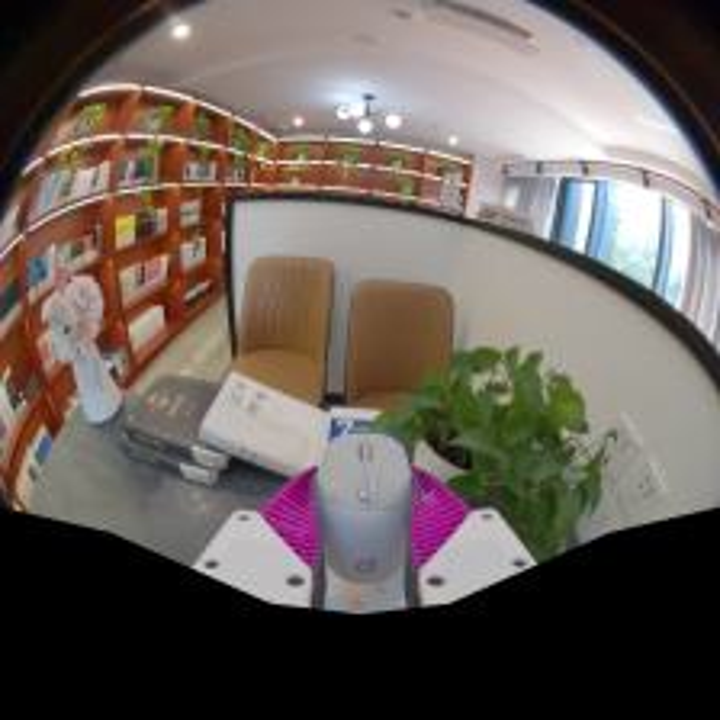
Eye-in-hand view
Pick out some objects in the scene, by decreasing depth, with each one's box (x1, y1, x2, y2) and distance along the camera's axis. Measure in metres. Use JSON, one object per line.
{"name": "green potted plant", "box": [395, 177, 418, 199], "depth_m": 3.703}
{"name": "green potted plant", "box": [338, 145, 360, 183], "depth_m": 3.524}
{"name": "green potted plant", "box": [389, 151, 408, 170], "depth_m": 3.505}
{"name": "green potted plant", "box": [289, 145, 309, 164], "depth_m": 3.462}
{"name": "gray curtain", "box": [505, 177, 559, 238], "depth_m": 2.728}
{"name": "brown leather chair", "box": [231, 257, 334, 405], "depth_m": 1.256}
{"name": "brown leather chair", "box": [344, 280, 453, 408], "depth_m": 1.001}
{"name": "white book", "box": [199, 373, 331, 476], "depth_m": 0.424}
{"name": "dark gray book", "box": [122, 373, 228, 469], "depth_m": 0.415}
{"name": "green potted plant", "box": [370, 347, 611, 559], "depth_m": 0.252}

